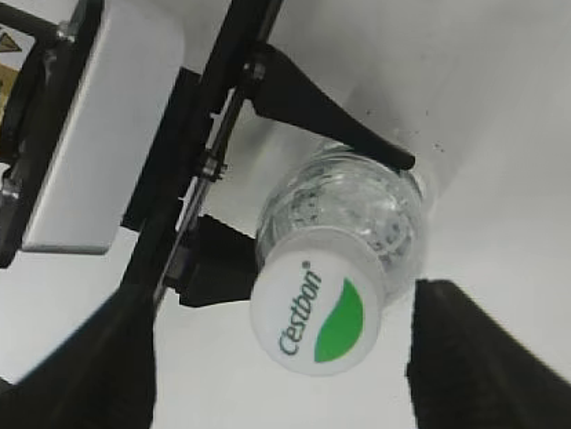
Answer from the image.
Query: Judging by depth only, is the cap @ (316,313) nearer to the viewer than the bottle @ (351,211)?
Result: yes
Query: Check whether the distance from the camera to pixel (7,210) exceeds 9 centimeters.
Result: yes
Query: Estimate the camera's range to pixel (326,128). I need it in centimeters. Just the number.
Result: 25.9
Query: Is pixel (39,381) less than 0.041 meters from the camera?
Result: no
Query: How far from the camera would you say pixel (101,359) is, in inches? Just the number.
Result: 3.6
